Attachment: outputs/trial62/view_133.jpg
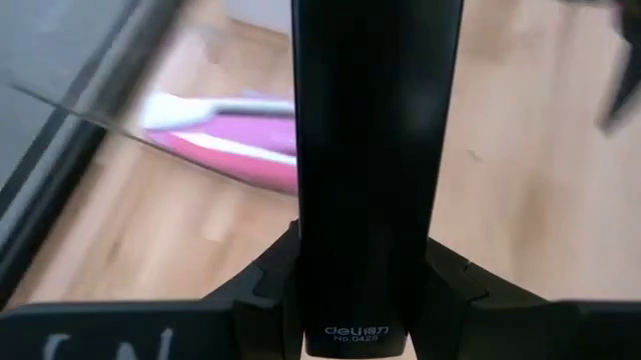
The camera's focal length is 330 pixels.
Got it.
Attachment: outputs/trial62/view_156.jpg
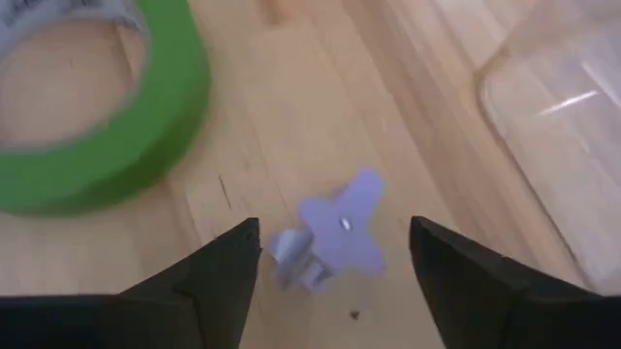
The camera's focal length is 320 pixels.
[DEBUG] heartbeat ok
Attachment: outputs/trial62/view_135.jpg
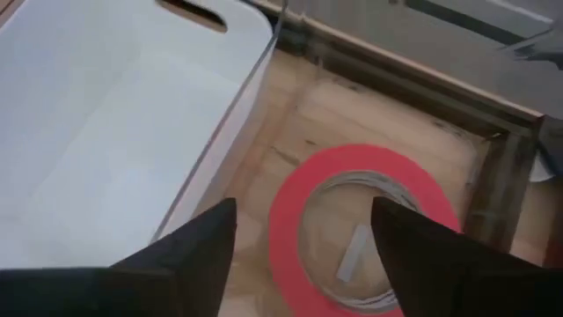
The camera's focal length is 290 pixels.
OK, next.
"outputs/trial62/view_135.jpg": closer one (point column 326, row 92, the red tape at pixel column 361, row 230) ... the red tape at pixel column 361, row 230
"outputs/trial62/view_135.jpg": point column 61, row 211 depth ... 0.199m
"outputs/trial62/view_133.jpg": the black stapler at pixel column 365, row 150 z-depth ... 0.066m
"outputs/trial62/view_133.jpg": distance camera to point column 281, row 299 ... 0.060m
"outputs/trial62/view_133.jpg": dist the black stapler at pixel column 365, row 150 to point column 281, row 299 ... 0.033m
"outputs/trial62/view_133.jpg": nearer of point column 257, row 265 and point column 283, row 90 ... point column 257, row 265
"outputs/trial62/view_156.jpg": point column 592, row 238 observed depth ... 0.149m
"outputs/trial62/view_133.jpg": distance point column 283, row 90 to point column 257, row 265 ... 0.270m
